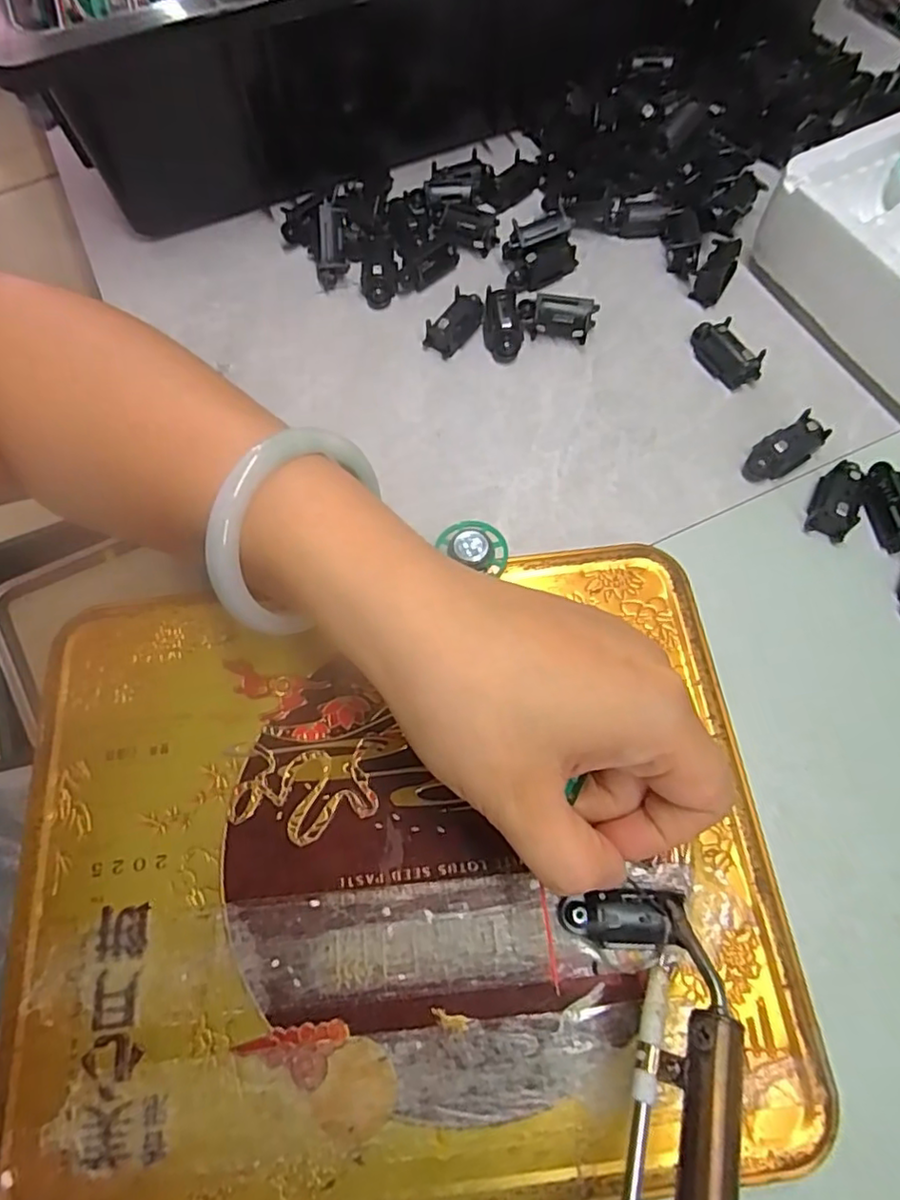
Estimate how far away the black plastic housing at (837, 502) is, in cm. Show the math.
Edges: (852, 462), (824, 537)
True size ≈ 3.3 cm
Size in pixels = √((852 - 824)² + (537 - 462)²) = 80 px
Focal length ≈ 610 px
Depth = focal length · true size / size in pixels = 610 · 3.3 / 80 = 25.2 cm
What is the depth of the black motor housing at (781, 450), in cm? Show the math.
Edges: (743, 477), (822, 424)
True size ≈ 4.0 cm
Size in pixels = √((822 - 743)² + (477 - 424)²) = 95 px
Depth = focal length · true size / size in pixels = 610 · 4.0 / 95 = 25.7 cm
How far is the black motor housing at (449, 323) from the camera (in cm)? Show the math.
Edges: (478, 295), (431, 349)
True size ≈ 3.4 cm
Size in pixels = √((478 - 431)² + (349 - 295)²) = 72 px
Depth = focal length · true size / size in pixels = 610 · 3.4 / 72 = 28.8 cm
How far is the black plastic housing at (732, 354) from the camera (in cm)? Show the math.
Edges: (697, 326), (758, 380)
True size ≈ 3.7 cm
Size in pixels = √((758 - 697)² + (380 - 326)²) = 81 px
Depth = focal length · true size / size in pixels = 610 · 3.7 / 81 = 27.9 cm
